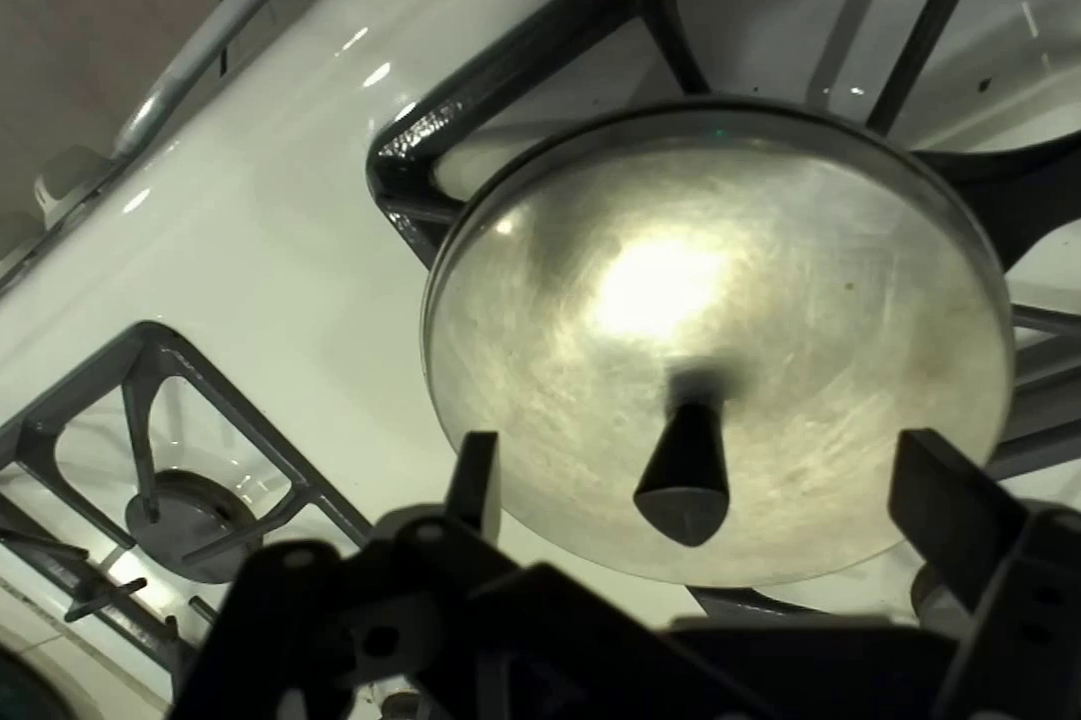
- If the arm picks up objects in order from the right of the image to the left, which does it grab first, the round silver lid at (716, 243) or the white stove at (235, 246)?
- the round silver lid
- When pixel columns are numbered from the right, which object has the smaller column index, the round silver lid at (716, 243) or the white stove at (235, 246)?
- the round silver lid
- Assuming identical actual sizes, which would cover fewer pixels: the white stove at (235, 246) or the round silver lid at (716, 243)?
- the white stove
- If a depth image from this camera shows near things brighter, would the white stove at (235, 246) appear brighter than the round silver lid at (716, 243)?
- no
